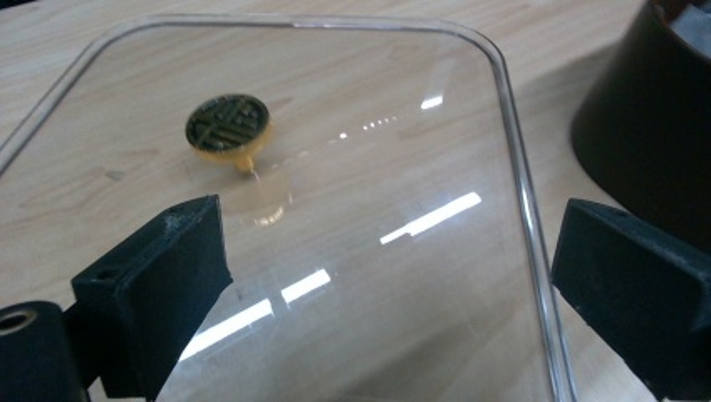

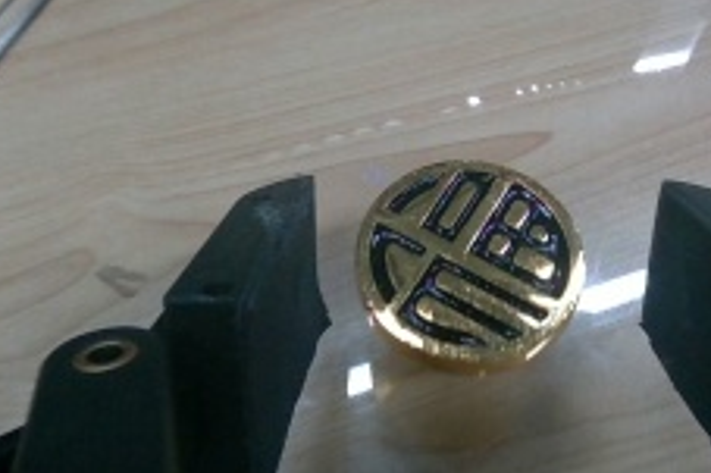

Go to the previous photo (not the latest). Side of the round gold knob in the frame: left.
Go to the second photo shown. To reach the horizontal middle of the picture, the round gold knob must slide left.
